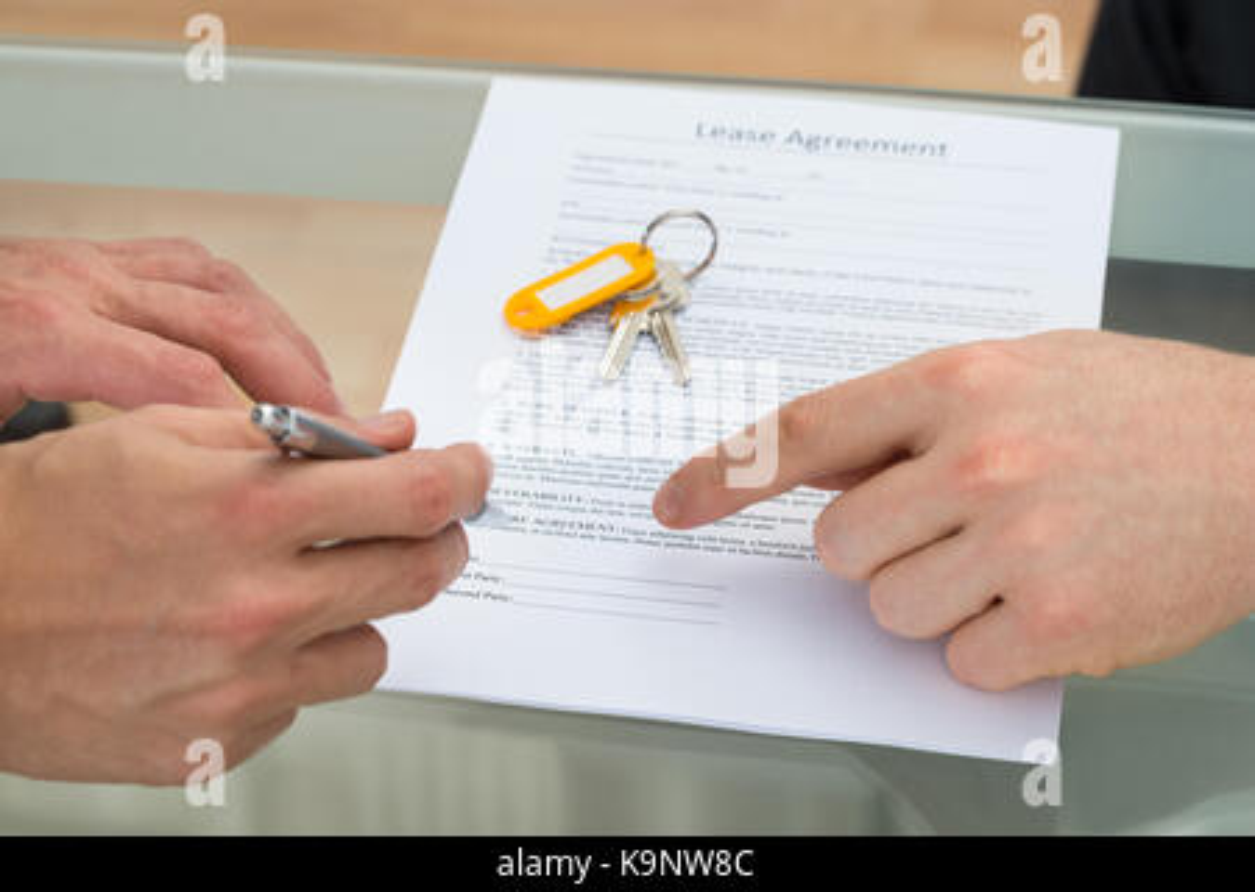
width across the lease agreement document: 220 mm.
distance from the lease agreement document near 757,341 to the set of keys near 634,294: 44 mm.
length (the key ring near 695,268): 37 mm.
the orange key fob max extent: 51 mm.
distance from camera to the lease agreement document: 649 mm.
